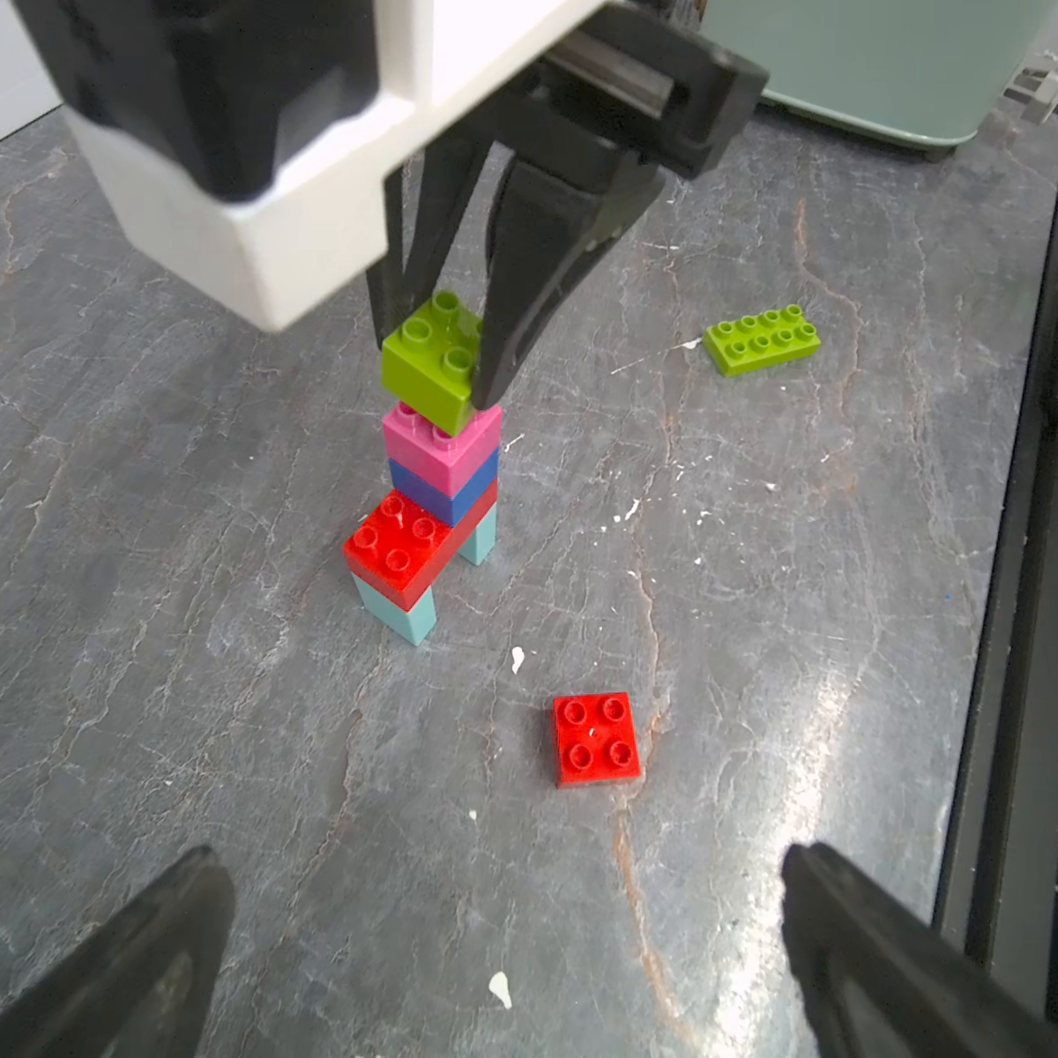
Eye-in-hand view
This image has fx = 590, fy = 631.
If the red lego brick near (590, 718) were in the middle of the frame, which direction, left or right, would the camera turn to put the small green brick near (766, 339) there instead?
right
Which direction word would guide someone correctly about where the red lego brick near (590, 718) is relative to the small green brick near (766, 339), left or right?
left
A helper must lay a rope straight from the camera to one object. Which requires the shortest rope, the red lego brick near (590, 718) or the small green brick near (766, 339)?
the red lego brick
